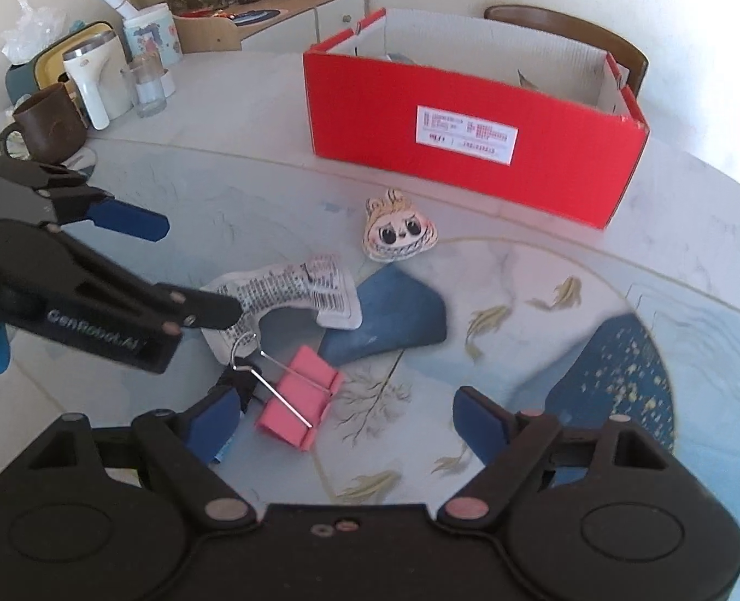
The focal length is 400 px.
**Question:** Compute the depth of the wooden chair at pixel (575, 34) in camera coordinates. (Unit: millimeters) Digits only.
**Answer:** 775

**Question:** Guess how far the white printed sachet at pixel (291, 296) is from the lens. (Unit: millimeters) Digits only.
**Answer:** 251

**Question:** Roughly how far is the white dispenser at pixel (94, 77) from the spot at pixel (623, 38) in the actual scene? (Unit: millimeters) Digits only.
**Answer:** 1176

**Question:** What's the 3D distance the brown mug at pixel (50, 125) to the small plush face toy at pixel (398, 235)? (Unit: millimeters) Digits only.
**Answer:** 480

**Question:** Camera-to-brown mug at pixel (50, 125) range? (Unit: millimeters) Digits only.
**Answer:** 373

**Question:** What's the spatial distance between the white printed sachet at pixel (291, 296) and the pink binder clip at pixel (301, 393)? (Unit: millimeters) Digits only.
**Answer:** 69

